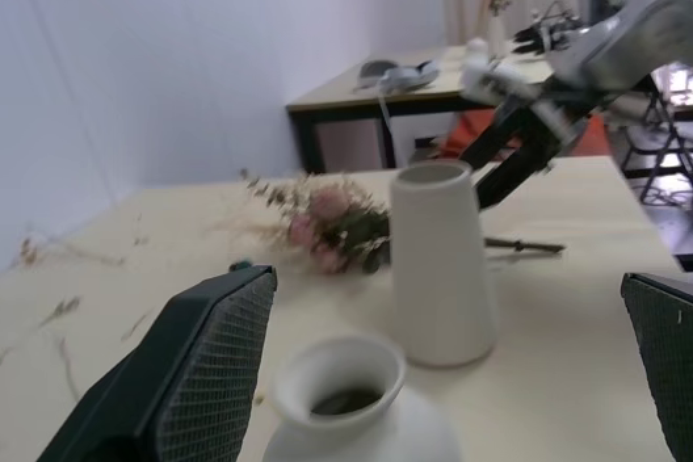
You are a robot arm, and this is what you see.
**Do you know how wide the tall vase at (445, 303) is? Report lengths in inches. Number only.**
2.6

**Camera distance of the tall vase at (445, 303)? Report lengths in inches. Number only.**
14.3

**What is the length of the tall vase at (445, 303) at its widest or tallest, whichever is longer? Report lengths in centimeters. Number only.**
14.8

